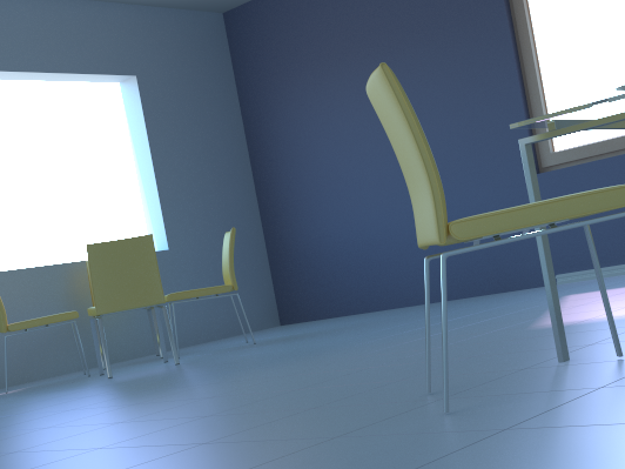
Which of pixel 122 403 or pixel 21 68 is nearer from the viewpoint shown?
pixel 122 403

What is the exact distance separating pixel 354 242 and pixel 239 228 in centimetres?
98

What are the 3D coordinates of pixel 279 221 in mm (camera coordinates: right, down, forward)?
(-258, -98, 8136)

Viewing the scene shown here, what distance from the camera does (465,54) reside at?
6867 mm

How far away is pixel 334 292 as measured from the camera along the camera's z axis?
782cm

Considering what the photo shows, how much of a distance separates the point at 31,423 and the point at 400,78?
4355mm

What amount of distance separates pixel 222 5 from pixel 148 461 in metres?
6.38

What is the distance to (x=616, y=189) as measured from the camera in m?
2.02

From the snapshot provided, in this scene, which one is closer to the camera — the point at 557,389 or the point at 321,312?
the point at 557,389

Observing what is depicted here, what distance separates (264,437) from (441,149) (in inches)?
200

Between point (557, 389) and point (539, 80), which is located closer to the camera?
point (557, 389)

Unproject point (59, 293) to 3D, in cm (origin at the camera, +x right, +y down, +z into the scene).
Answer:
(-164, 38, 682)

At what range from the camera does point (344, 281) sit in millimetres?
7742

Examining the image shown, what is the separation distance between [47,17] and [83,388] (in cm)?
316

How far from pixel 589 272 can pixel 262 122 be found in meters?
2.95

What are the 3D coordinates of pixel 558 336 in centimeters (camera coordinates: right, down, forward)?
(60, 25, 251)

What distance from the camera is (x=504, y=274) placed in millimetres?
6809

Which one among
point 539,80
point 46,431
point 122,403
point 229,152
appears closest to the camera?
point 46,431

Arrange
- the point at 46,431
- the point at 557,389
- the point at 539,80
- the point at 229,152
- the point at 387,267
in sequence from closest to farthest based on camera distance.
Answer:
the point at 557,389 → the point at 46,431 → the point at 539,80 → the point at 387,267 → the point at 229,152

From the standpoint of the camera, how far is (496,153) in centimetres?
677

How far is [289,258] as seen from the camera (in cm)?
810

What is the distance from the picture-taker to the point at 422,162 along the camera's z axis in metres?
2.05

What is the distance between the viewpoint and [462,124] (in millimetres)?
6930
